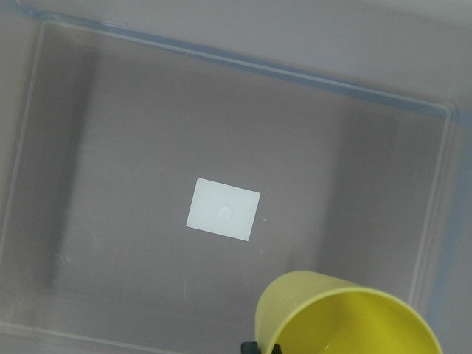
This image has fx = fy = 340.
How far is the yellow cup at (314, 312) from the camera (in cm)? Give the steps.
Actual size ≈ 9.7 cm
Edges: (255, 312), (416, 312)
Size in pixels = 416 - 255 = 161 px
Distance from the camera = focal length * actual size / size in pixels = 340 * 9.7 / 161 = 20.5 cm
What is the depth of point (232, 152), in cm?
24.0
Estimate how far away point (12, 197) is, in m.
0.23
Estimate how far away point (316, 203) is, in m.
0.24
